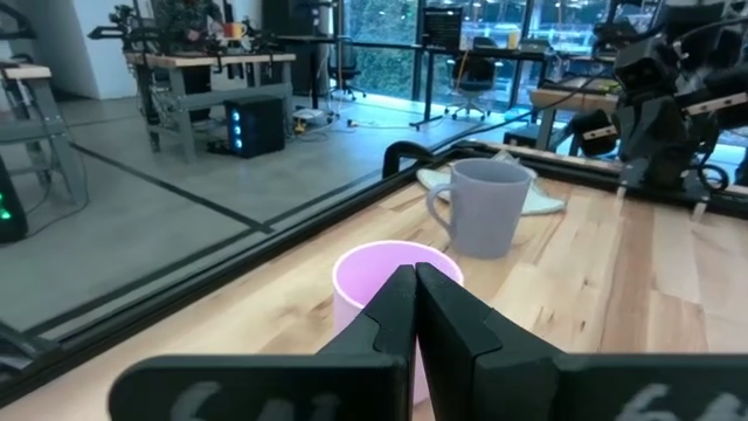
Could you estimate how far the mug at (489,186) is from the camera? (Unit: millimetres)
394 mm.

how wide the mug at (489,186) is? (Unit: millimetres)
102 mm.

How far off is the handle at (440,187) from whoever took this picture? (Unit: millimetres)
427 mm.

